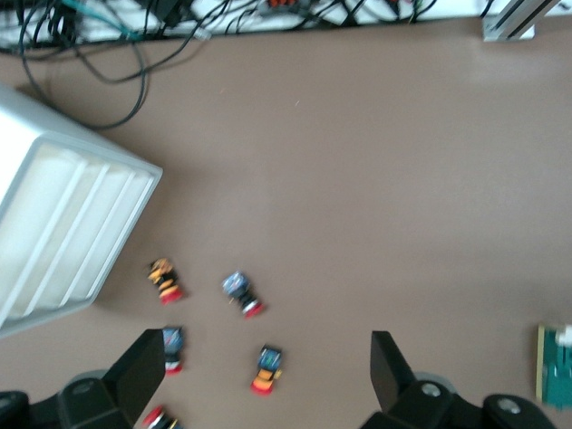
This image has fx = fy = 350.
[request] Give me the range from the camera to the red-capped pushbuttons located at 266,368. Use cm.
[reply] 58.3
[request] distance from the red-capped pushbuttons located at 266,368 to point 116,85 (cm)?
[reply] 57.7
[request] Camera distance of point 64,36 (cm)?
[reply] 65.5
[request] What's the as-the-crow-flies distance from point 20,350 to point 64,36 (cm)?
[reply] 59.4
[request] What's the range from the camera to point 378,228 (cm)?
[reply] 60.4
[request] Could you work out the distance between point 407,23 and point 294,358 (cm)?
[reply] 61.6
[request] From where this photo was taken, how far away is point 294,358 (cm)?
[reply] 60.9
